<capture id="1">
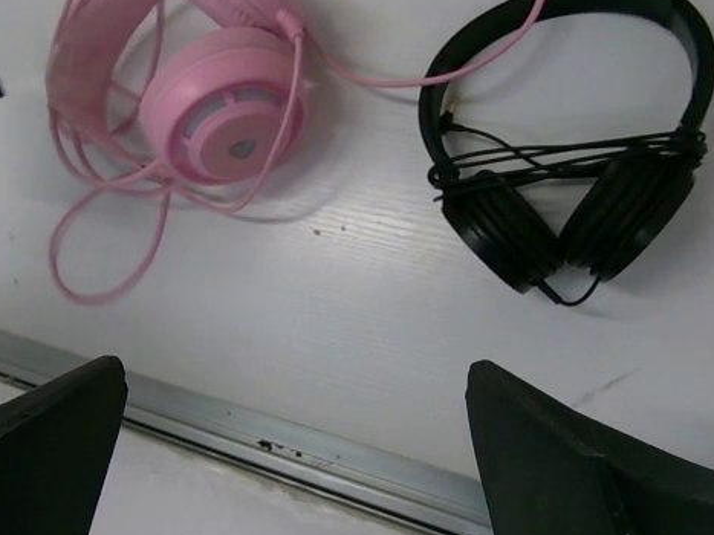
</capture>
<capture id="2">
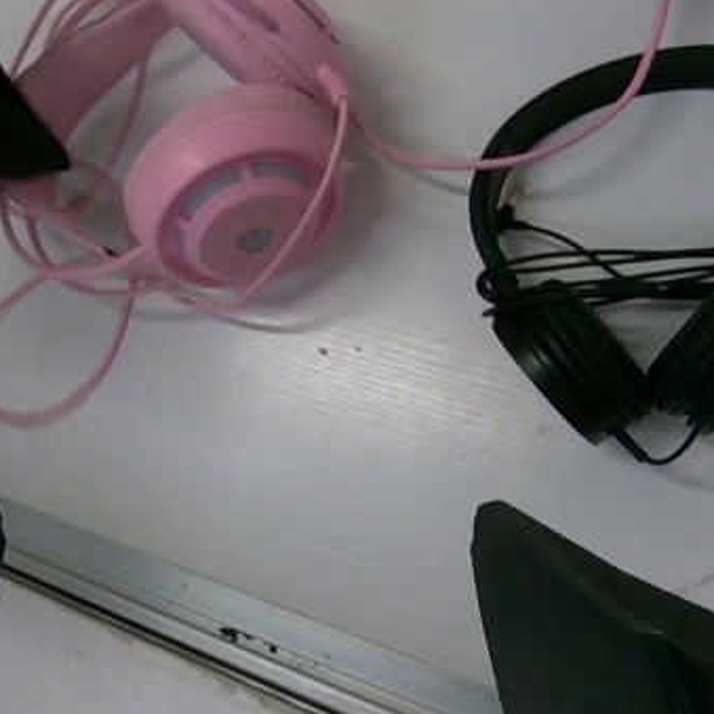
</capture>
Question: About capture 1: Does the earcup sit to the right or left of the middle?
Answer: left

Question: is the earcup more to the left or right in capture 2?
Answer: left

